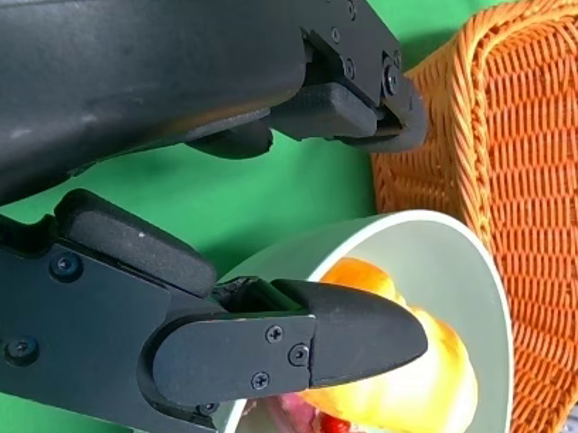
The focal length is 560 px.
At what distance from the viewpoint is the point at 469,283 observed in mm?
271

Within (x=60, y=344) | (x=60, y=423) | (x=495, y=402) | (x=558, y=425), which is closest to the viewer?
(x=60, y=344)

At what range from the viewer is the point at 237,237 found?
0.269 metres

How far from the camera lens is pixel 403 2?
13.75 inches

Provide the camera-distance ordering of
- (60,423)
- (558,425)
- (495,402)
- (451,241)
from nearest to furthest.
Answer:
(60,423) → (451,241) → (495,402) → (558,425)

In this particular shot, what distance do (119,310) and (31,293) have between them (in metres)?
0.013

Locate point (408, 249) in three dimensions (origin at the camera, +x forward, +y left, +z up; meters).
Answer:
(0.263, -0.058, -0.016)

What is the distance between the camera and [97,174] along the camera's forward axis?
8.60 inches

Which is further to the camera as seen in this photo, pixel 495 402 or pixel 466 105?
pixel 495 402

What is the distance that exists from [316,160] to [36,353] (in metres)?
0.235

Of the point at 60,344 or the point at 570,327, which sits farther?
the point at 570,327

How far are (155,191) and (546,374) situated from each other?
34.4 cm

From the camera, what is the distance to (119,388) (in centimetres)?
8.7

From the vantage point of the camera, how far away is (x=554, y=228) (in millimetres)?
412

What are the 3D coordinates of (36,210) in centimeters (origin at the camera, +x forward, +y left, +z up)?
(18.7, 8.3, 0.2)

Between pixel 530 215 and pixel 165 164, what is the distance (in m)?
0.299

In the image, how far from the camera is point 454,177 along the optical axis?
26.8 centimetres

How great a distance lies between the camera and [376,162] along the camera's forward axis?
33.1 cm

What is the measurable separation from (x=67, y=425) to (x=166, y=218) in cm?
9.1

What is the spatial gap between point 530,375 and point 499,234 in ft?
0.377

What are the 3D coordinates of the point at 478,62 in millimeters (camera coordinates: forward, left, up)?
(249, -86, 69)

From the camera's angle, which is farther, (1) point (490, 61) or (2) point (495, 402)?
(1) point (490, 61)

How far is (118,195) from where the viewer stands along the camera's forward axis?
225 mm
